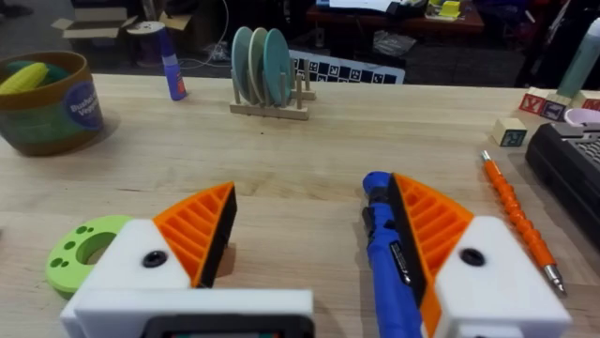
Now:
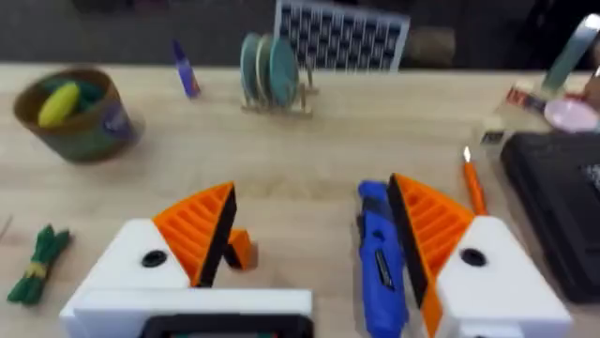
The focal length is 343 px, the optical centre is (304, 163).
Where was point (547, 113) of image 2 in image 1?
[568, 119]
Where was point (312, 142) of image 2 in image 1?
[308, 142]
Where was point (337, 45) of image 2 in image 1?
hidden
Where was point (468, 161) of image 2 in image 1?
[488, 161]
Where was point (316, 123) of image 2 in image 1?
[312, 126]
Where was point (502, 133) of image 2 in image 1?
[524, 133]
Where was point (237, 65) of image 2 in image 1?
hidden
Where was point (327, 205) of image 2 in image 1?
[326, 203]
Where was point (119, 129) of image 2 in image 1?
[86, 115]
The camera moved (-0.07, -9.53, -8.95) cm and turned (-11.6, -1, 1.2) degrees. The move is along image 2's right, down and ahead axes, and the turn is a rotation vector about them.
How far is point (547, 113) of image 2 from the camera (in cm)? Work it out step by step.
Same point in image 1: (568, 119)
Lens distortion: small
With the camera's turn undone = (568, 119) rotated by (11.6, 1, -1.2) degrees = (590, 38)
Parallax in y = 38 - 113 = -75 px
Pixels from centre = 38 - 163 = -125 px
Depth = (focal length * move down - pixels from centre * move ahead) / parallax = (343 * (-9.53) - (-125) * (-8.95)) / (-75) = (-3268.79 - 1118.75) / (-75) = -4387.54 / (-75) = 58.5 cm
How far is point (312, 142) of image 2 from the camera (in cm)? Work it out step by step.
Same point in image 1: (308, 142)
Lens distortion: small
With the camera's turn undone = (308, 142) rotated by (11.6, 1, -1.2) degrees = (313, 70)
Parallax in y = 70 - 142 = -72 px
Pixels from centre = 70 - 163 = -93 px
Depth = (focal length * move down - pixels from centre * move ahead) / parallax = (343 * (-9.53) - (-93) * (-8.95)) / (-72) = (-3268.79 - 832.35) / (-72) = -4101.14 / (-72) = 57.0 cm
